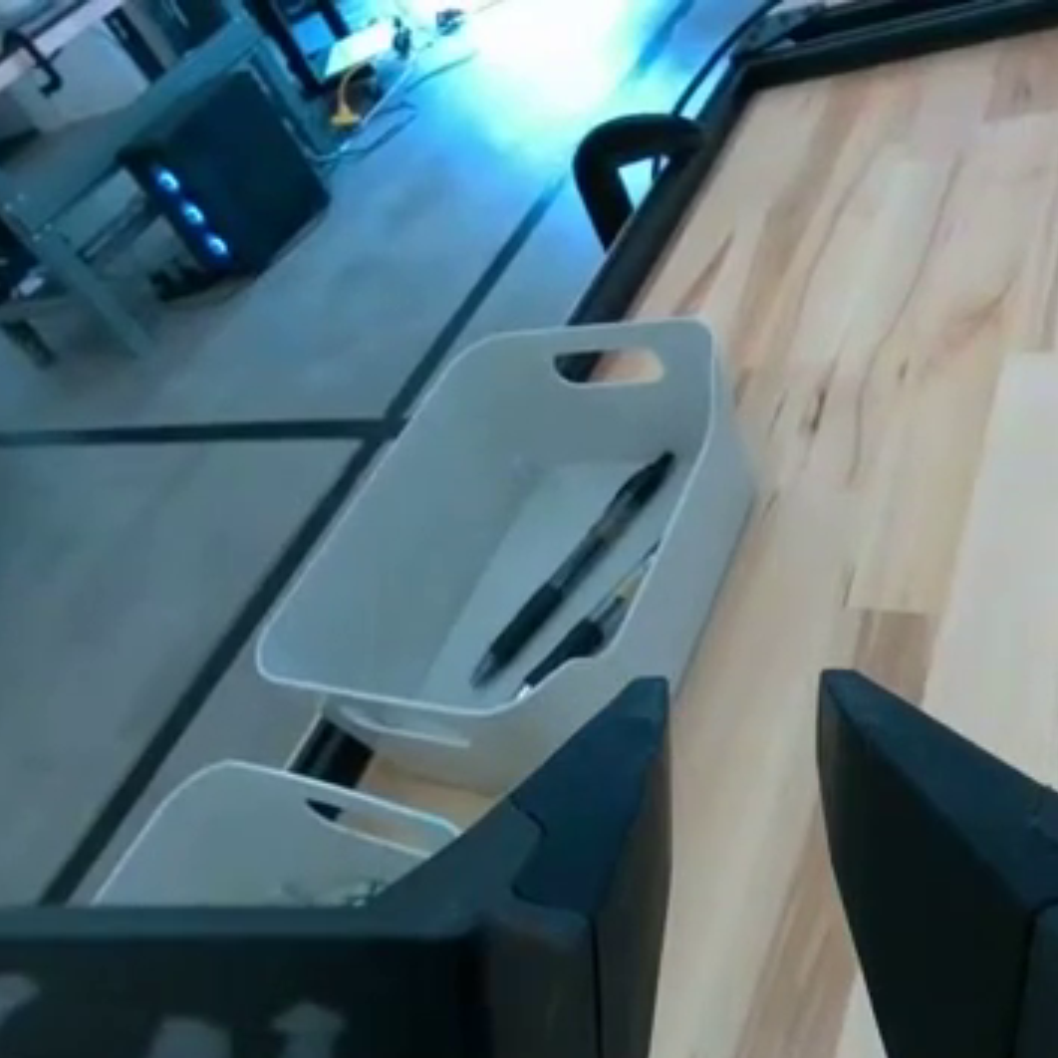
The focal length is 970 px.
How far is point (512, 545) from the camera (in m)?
0.477
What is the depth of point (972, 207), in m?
0.526
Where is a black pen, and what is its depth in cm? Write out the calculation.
Location: (635, 491)
Edges: (474, 684), (671, 451)
Size in the image = √((671 - 474)² + (684 - 451)²) = 305 px
True size ≈ 14.4 cm
Distance = focal length · true size / size in the image = 970 · 14.4 / 305 = 45.8 cm
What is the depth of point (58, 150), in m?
3.105
